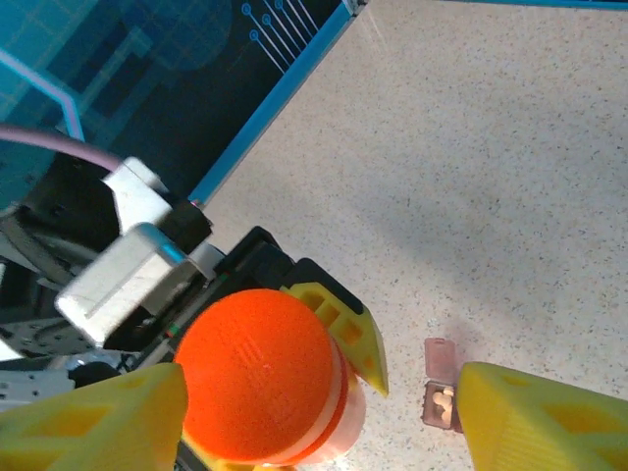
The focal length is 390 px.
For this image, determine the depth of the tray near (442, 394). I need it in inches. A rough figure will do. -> 14 in
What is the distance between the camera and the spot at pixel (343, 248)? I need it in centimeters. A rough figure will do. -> 50 cm
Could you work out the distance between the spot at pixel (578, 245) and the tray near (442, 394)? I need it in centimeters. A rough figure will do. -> 19 cm
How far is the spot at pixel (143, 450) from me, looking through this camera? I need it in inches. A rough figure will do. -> 3 in
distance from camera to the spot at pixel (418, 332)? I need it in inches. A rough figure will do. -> 16 in
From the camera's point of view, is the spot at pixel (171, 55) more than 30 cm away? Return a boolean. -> True
